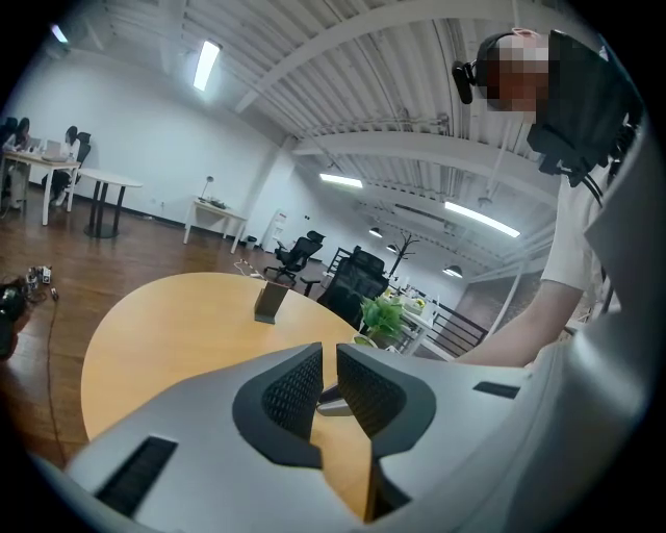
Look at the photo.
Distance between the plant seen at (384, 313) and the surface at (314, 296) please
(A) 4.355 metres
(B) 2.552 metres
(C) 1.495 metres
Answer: B
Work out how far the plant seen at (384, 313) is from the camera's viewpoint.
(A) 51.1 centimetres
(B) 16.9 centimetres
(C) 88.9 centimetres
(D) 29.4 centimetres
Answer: A
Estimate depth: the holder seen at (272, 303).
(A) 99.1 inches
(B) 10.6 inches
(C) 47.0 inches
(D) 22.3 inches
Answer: D
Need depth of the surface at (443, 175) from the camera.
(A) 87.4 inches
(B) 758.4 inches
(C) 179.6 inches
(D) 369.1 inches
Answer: A
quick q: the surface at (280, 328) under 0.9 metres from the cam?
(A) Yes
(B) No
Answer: A
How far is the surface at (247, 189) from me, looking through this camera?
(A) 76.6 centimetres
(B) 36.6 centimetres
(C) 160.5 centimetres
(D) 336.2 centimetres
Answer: D
